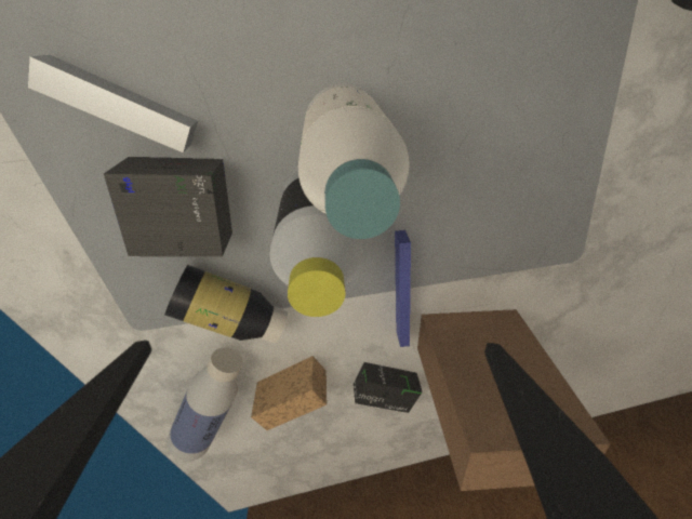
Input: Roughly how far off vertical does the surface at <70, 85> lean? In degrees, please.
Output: 90
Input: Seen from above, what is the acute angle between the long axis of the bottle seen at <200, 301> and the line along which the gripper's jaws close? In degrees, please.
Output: 29
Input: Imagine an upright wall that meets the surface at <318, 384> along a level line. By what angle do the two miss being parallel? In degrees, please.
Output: 0
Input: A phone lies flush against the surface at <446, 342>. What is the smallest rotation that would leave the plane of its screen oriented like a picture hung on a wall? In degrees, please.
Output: 0
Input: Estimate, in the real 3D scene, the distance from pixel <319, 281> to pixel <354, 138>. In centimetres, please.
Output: 7.1
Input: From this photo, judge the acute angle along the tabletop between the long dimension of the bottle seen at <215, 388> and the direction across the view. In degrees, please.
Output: 63
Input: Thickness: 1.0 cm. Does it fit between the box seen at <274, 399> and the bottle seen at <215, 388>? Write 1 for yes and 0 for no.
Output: 1
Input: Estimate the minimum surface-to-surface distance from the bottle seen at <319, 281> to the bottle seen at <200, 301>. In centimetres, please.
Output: 6.4
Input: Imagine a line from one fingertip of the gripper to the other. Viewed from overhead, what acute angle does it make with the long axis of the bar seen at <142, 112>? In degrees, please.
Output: 26
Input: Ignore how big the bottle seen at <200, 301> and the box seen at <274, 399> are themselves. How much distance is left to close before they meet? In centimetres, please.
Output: 5.8
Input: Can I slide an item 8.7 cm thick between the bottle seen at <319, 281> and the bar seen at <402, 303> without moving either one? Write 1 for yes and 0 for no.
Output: 0
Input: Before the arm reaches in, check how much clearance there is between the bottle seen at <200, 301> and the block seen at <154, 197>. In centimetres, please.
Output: 2.1
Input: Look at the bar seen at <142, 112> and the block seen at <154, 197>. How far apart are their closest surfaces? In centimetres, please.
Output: 0.9
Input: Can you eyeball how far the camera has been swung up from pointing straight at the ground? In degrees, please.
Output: 32
